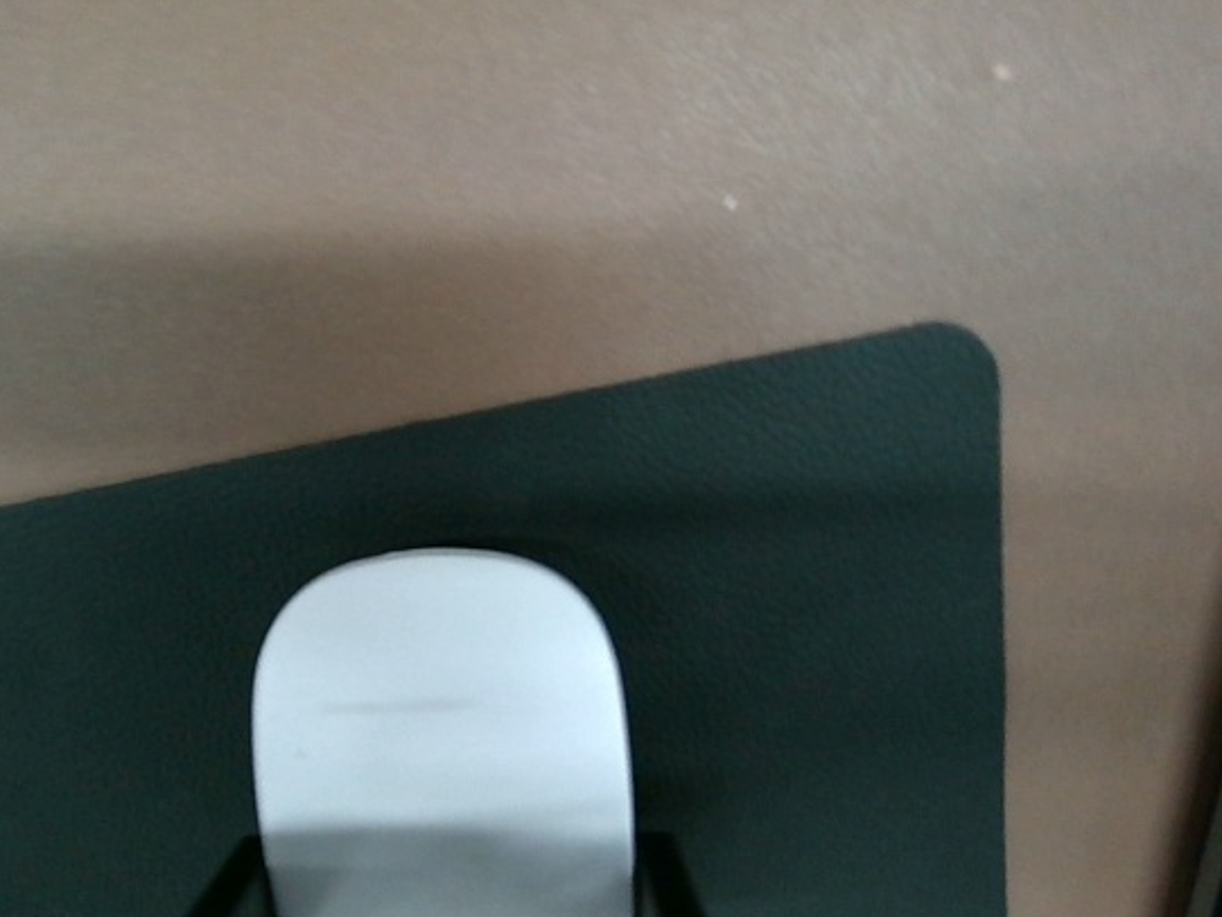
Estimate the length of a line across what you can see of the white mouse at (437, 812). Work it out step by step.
Real size ~ 6.0 cm
Edge pixels: (259, 816), (634, 808)
Apparent size = sqrt((634 - 259)**2 + (816 - 808)**2) = 375 px
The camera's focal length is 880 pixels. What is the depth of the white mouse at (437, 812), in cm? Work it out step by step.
Distance from the camera = focal length * real size / apparent size = 880 * 6.0 / 375 = 14.1 cm
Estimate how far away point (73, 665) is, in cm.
14.9
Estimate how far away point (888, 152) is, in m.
0.121
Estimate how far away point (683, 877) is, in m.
0.138
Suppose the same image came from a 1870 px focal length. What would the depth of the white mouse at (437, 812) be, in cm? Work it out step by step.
Distance from the camera = focal length * real size / apparent size = 1870 * 6.0 / 375 = 29.9 cm
